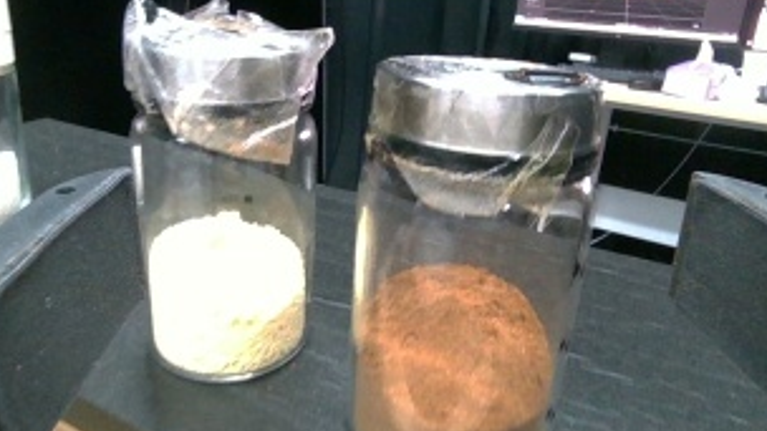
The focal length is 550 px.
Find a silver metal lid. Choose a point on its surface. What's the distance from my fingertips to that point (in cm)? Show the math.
Where the fingertips would meet: at (397, 190), depth: about 11.2 cm
Silver metal lid: at (468, 104), depth: about 10.9 cm
Ahead = object depth - fingertip depth = 10.9 - 11.2 = -0.3 cm
Right of the fingertips: about 1.4 cm
Down from the fingertips: about -1.7 cm
Distance = sqrt(ahead^2 + right^2 + down^2) = sqrt((-0.3)^2 + 1.4^2 + (-1.7)^2) = 2.2 cm
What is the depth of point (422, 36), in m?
1.874
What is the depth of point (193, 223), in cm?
15.8
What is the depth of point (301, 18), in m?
1.381
